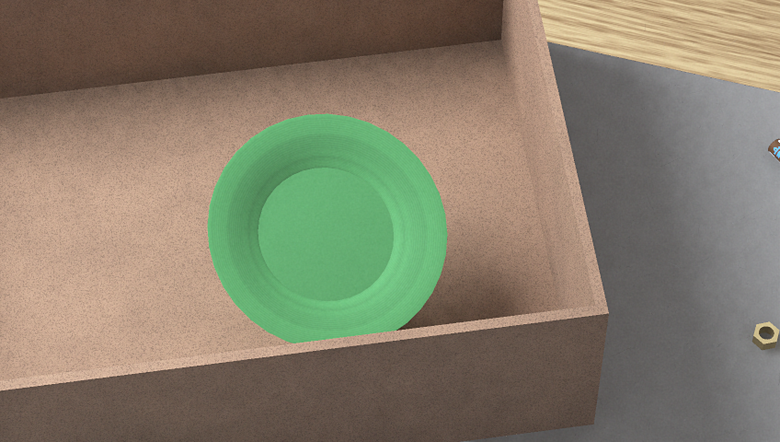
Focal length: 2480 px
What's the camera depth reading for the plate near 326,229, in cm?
197cm
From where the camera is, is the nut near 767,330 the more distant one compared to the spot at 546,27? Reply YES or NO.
NO
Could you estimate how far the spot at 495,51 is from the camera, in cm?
219cm
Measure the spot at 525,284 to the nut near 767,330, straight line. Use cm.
20cm
